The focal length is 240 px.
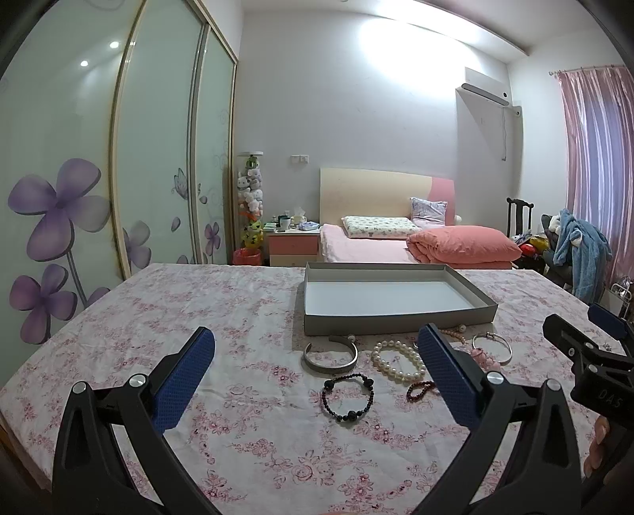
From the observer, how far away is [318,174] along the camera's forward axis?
2.275 meters

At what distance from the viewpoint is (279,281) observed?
0.495 metres

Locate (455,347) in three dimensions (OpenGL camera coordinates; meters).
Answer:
(0.193, -0.125, -0.284)

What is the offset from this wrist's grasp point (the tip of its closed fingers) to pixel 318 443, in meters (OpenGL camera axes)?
(0.002, -0.126, -0.036)

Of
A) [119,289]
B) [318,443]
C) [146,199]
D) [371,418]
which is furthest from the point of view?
[146,199]

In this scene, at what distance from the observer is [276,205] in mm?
2340

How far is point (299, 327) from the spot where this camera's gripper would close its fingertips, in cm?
22.2

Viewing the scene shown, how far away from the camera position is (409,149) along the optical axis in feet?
7.284

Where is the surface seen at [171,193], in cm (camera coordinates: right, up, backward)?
(-84.1, 36.9, -120.8)

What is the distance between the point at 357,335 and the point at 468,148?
9.456ft

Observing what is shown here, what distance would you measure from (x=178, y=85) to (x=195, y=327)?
4.890ft

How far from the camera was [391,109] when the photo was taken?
6.860 ft

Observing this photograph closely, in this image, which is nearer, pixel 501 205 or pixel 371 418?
pixel 371 418

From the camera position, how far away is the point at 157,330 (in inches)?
11.78

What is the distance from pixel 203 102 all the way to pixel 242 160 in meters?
0.770

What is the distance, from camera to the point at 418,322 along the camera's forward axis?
0.318m

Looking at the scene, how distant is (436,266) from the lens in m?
0.511

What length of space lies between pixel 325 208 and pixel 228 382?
7.107 ft

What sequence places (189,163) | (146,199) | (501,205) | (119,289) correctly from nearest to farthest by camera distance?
(119,289) → (146,199) → (189,163) → (501,205)

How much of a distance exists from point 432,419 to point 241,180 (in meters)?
2.207

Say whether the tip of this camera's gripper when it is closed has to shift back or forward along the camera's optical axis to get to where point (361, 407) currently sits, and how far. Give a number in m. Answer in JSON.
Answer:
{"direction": "forward", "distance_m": 0.075}

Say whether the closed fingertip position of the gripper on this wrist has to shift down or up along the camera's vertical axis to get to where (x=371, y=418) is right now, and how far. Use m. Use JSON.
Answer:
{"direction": "down", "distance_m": 0.119}

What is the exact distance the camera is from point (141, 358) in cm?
23.6

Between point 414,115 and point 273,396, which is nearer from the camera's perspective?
point 273,396

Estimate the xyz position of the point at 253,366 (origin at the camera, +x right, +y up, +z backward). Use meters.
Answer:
(-0.073, -0.127, -0.259)

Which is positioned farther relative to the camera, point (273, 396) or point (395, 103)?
point (395, 103)

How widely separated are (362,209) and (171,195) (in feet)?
5.580
